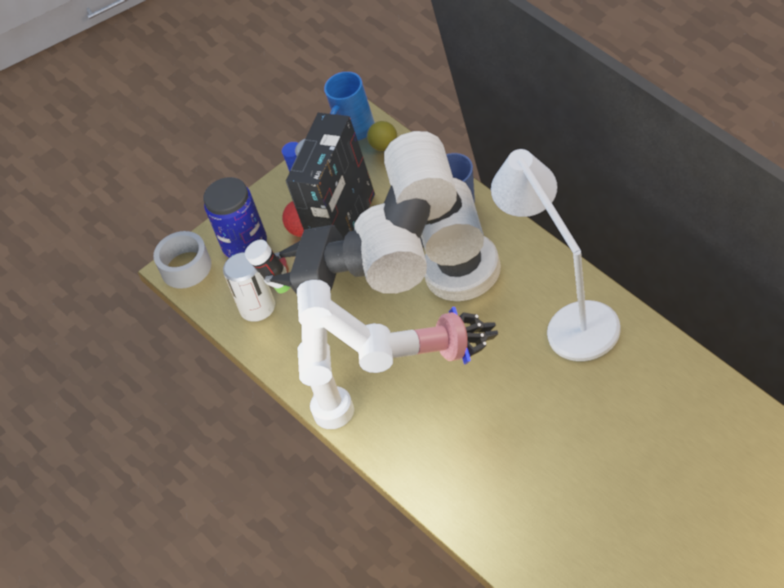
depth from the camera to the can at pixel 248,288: Estimated at 13.8 ft.
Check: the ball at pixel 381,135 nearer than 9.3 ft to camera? No.
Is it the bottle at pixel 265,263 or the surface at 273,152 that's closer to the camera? The nearer one is the bottle at pixel 265,263.
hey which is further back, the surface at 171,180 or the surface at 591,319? The surface at 171,180 is more distant.
